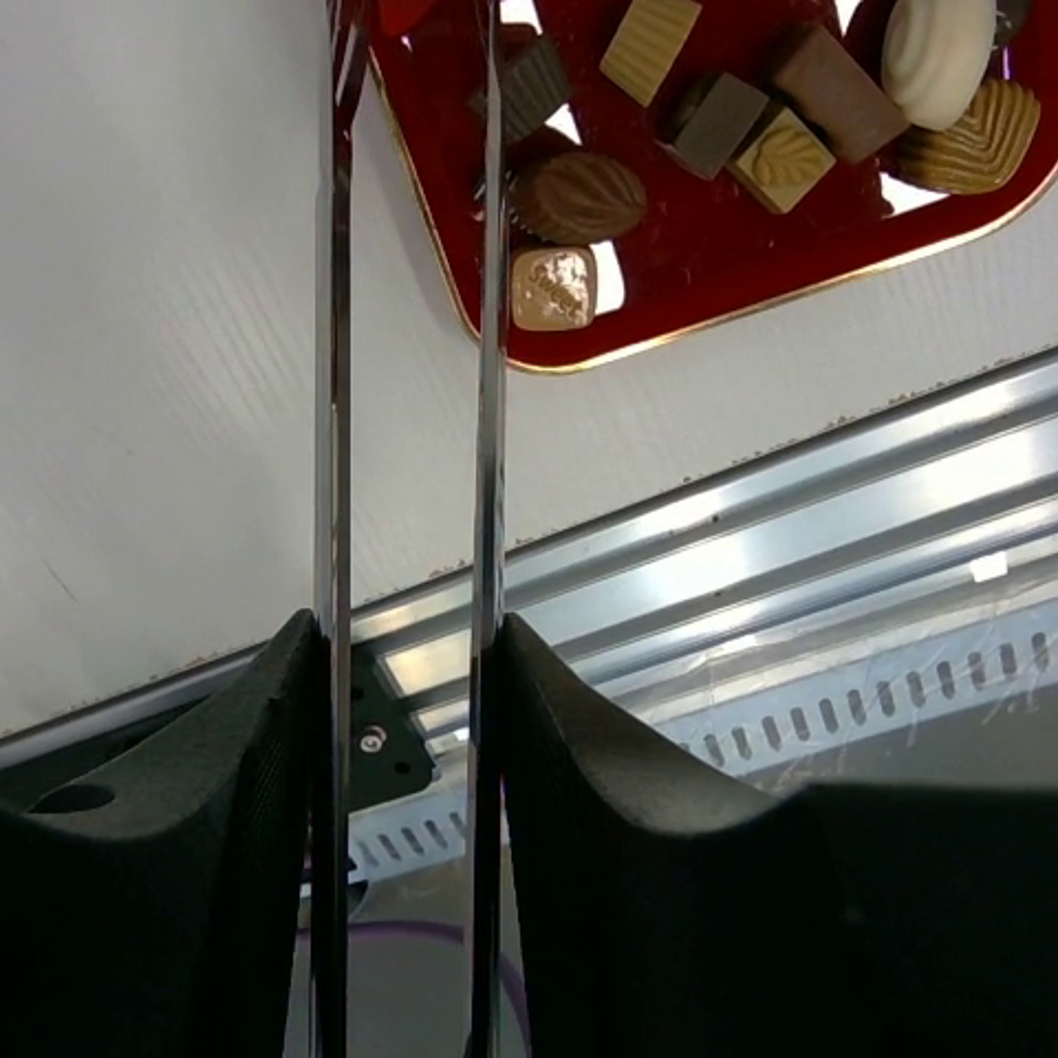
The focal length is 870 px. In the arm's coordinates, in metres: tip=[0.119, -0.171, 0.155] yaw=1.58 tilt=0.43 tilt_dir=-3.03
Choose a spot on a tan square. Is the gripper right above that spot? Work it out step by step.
Tan square: pixel (783, 164)
Where the gripper would land: (431, 396)
Error right in the image ≈ 0.093 m
Error up in the image ≈ 0.072 m
Image right, in the arm's axes = (cos(yaw), sin(yaw)) = (cos(1.58), sin(1.58)) = (-0.009, 1.000)
Image up, in the arm's axes = (-sin(yaw), cos(yaw)) = (-1.000, -0.009)
Move = error right × image right + error up × image up = 0.093 × (-0.009, 1.000) + 0.072 × (-1.000, -0.009) = (-0.073, 0.092) m
New position = tip + move = (0.119, -0.171) + (-0.073, 0.092) = (0.046, -0.079) m
Length of the move = √((-0.073)² + 0.092²) = 0.117 m
Lined up (within 0.02 m)? 0.117 ≥ 0.02, so no
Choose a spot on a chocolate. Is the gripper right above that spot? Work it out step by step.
Chocolate: pixel (836, 98)
Where the gripper would land: (431, 396)
Error right in the image ≈ 0.102 m
Error up in the image ≈ 0.087 m
Image right, in the arm's axes = (cos(yaw), sin(yaw)) = (cos(1.58), sin(1.58)) = (-0.009, 1.000)
Image up, in the arm's axes = (-sin(yaw), cos(yaw)) = (-1.000, -0.009)
Move = error right × image right + error up × image up = 0.102 × (-0.009, 1.000) + 0.087 × (-1.000, -0.009) = (-0.088, 0.101) m
New position = tip + move = (0.119, -0.171) + (-0.088, 0.101) = (0.031, -0.070) m
Length of the move = √((-0.088)² + 0.101²) = 0.134 m
Lined up (within 0.02 m)? 0.134 ≥ 0.02, so no
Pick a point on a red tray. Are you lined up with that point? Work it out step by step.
Red tray: pixel (710, 258)
Where the gripper would land: (431, 396)
Error right in the image ≈ 0.081 m
Error up in the image ≈ 0.045 m
Image right, in the arm's axes = (cos(yaw), sin(yaw)) = (cos(1.58), sin(1.58)) = (-0.009, 1.000)
Image up, in the arm's axes = (-sin(yaw), cos(yaw)) = (-1.000, -0.009)
Move = error right × image right + error up × image up = 0.081 × (-0.009, 1.000) + 0.045 × (-1.000, -0.009) = (-0.046, 0.081) m
New position = tip + move = (0.119, -0.171) + (-0.046, 0.081) = (0.073, -0.090) m
Length of the move = √((-0.046)² + 0.081²) = 0.093 m
Lined up (within 0.02 m)? 0.093 ≥ 0.02, so no
